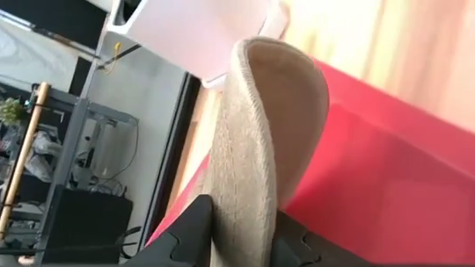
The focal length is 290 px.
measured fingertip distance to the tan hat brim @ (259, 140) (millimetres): 41
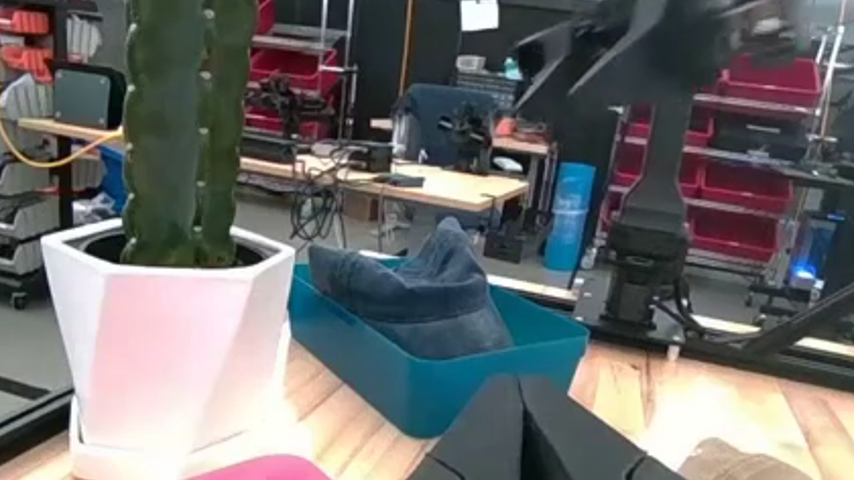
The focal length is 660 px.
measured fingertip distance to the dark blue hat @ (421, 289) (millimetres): 435
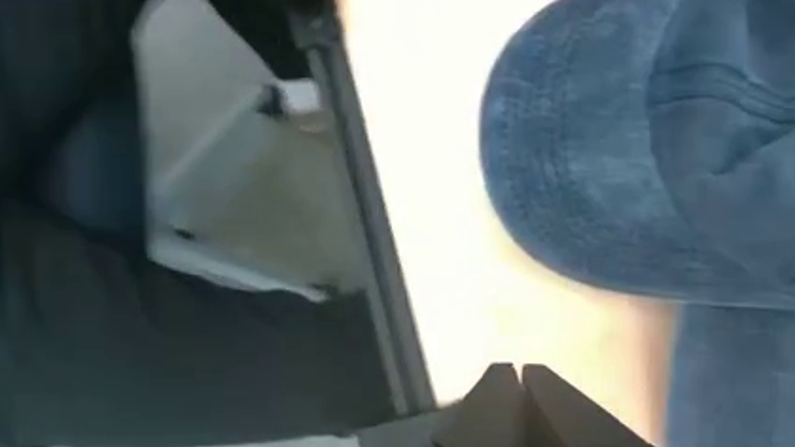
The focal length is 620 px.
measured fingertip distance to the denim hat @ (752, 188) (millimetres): 127
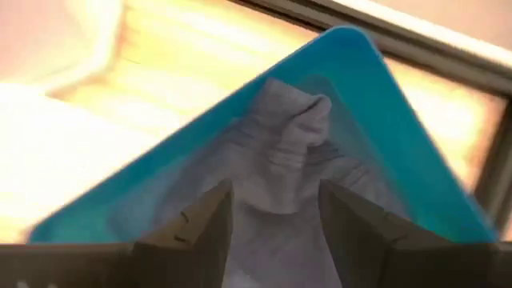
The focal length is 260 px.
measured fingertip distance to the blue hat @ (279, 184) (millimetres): 108
